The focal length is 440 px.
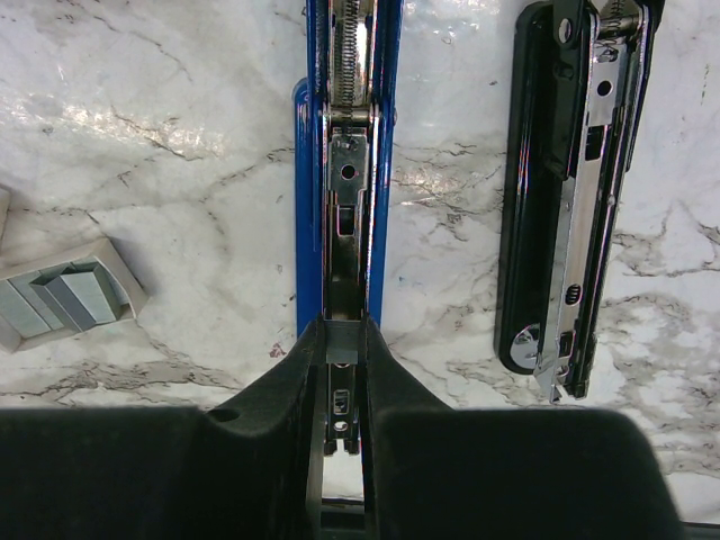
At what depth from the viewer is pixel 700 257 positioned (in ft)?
0.627

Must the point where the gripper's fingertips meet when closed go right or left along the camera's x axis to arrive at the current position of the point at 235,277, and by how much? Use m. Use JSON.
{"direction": "left", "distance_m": 0.044}

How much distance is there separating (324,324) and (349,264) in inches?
0.81

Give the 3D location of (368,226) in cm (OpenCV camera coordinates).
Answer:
(0.2, -1.4, 13.4)

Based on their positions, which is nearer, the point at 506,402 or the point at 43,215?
the point at 43,215

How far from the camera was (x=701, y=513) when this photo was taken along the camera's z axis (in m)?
0.312

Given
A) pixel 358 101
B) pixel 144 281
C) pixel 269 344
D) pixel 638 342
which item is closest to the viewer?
pixel 358 101

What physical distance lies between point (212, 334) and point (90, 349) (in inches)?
2.06

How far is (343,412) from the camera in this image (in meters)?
0.159

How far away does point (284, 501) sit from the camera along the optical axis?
6.1 centimetres

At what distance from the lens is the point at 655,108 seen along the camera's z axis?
154mm

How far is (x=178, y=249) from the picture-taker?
16.6 centimetres

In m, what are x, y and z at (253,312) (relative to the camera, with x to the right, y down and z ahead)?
(-0.046, 0.017, 0.184)

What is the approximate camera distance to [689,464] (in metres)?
0.276

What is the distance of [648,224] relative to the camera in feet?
0.589

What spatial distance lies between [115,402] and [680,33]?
0.266m

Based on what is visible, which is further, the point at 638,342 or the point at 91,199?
the point at 638,342

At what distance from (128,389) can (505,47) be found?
207 millimetres

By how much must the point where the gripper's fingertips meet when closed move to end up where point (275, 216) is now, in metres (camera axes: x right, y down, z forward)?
(-0.026, -0.040, 0.014)

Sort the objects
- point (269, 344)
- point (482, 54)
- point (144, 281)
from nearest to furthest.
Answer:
point (482, 54)
point (144, 281)
point (269, 344)

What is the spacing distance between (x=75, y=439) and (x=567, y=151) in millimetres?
139

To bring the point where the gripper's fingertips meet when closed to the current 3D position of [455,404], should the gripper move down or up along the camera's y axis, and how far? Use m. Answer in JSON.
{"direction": "down", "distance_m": 0.048}

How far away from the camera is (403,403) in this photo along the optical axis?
3.17 inches

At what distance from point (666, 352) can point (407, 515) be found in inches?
9.60

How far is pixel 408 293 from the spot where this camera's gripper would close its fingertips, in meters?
0.046

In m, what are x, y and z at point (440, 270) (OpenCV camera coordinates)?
(0.032, -0.001, 0.182)
